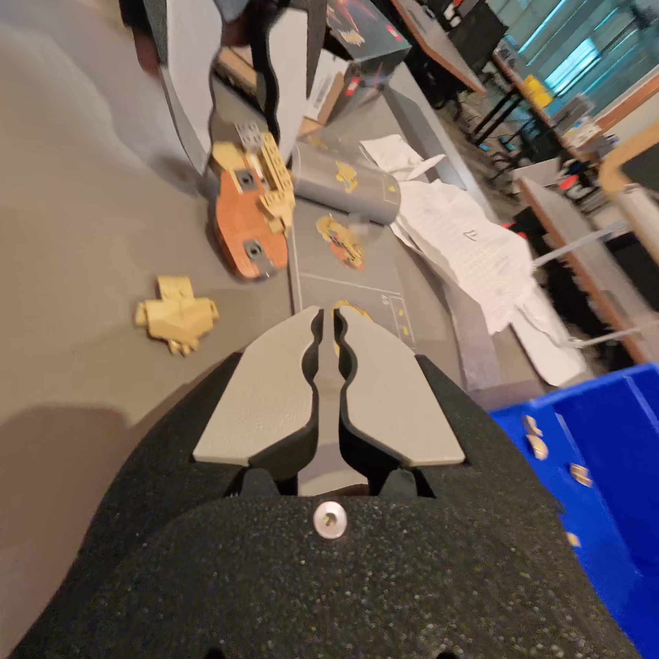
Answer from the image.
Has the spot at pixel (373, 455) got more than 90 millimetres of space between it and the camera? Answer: no
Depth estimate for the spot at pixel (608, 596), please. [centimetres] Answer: 24.8 centimetres
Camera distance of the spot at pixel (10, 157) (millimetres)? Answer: 161 millimetres
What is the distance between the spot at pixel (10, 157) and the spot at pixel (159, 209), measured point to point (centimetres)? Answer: 7.6 centimetres
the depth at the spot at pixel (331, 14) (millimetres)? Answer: 321 millimetres
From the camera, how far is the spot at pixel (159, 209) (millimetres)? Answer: 194 millimetres
